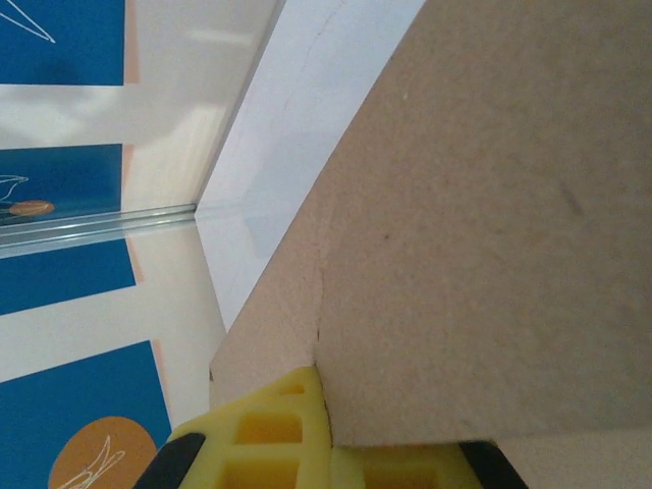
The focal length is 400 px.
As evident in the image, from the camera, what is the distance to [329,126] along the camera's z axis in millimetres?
344

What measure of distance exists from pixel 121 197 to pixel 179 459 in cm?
74.1

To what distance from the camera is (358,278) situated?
0.07 m

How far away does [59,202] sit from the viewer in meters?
0.65

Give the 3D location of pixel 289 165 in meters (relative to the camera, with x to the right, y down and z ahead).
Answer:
(-0.036, -0.082, 0.417)

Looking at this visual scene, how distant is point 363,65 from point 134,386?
0.68 metres

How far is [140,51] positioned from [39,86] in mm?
112

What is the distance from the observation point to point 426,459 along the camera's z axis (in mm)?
58

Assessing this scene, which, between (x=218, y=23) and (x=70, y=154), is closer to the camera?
(x=218, y=23)

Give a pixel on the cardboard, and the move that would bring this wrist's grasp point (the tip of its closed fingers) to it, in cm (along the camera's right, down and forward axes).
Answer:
[489, 224], offset (1.9, -3.6, -4.4)

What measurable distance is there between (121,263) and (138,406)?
266 millimetres

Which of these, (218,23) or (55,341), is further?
(55,341)

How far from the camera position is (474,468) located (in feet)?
0.18

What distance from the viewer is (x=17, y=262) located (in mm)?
692

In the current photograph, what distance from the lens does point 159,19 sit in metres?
0.38

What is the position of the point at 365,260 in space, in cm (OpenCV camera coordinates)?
(0.7, 0.3, 7.3)

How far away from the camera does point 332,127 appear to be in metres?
0.34

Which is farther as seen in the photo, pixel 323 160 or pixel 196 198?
pixel 196 198
